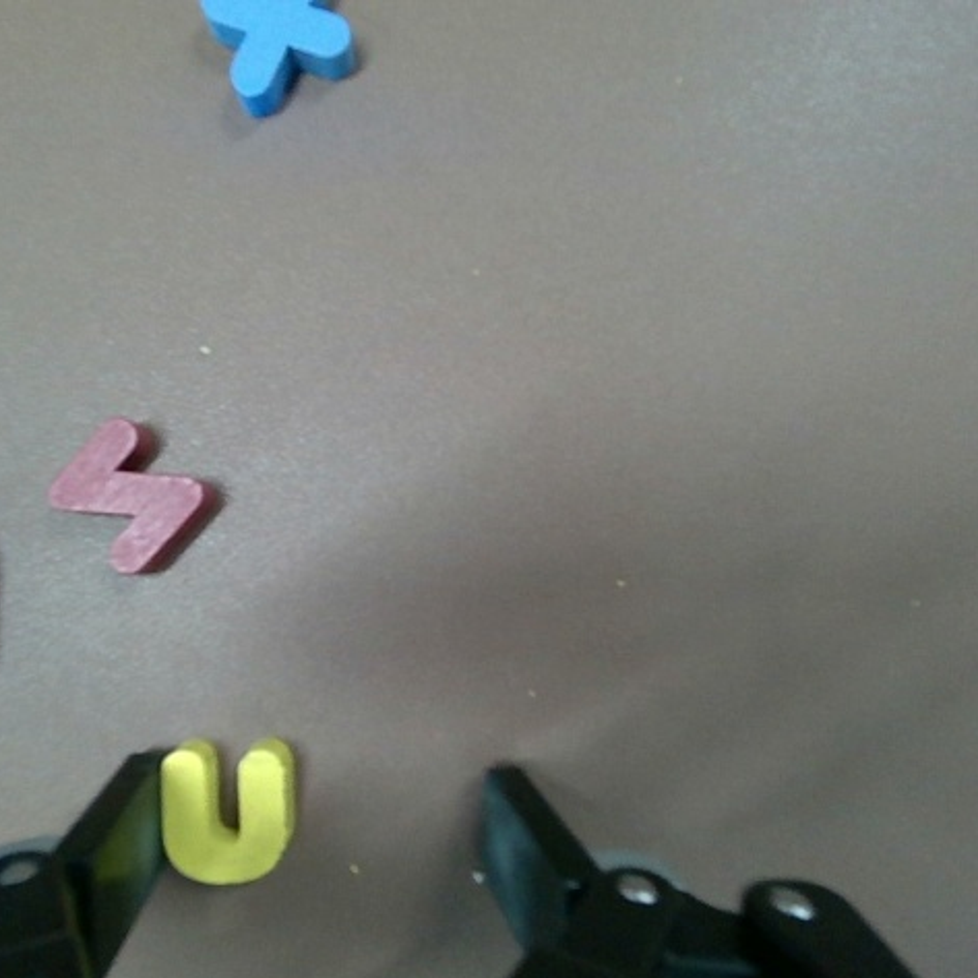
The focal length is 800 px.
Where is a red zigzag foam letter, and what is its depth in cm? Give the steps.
Location: (131, 495)
Endpoints: (81, 451), (179, 543)
Apparent size = sqrt((179 - 81)^2 + (543 - 451)^2) = 134 px
Real size: about 2.5 cm
Depth = focal length * real size / apparent size = 800 * 2.5 / 134 = 14.9 cm
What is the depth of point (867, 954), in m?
0.097
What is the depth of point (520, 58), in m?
0.156
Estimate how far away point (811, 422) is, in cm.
14.8
